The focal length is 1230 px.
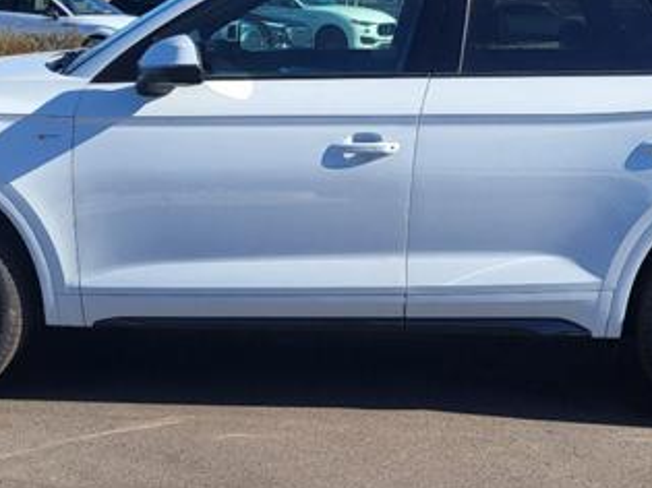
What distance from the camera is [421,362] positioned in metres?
5.34

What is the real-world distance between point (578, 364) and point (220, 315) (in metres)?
1.77

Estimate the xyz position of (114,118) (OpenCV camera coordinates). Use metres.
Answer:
(-0.74, -0.44, 4.34)

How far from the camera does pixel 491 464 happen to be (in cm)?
420

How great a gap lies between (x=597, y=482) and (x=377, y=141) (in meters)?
1.38

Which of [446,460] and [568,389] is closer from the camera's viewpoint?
[446,460]

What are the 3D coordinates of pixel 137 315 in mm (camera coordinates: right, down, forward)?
(-687, 261, 4482)

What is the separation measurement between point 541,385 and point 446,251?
994 millimetres

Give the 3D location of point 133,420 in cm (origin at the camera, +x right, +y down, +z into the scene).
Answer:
(-71, 66, 455)

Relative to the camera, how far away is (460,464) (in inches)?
165

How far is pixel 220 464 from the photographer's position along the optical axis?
4.15 metres

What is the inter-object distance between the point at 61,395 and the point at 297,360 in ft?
3.45

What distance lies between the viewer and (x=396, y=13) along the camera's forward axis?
14.7 feet

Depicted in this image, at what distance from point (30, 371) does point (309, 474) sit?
1.58 m

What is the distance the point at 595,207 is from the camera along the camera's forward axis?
433 centimetres

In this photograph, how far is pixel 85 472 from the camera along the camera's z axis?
4.07m

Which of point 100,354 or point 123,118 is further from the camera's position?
point 100,354

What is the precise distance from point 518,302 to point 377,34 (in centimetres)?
110

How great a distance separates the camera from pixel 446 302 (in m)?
4.42

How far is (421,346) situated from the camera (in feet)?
18.4
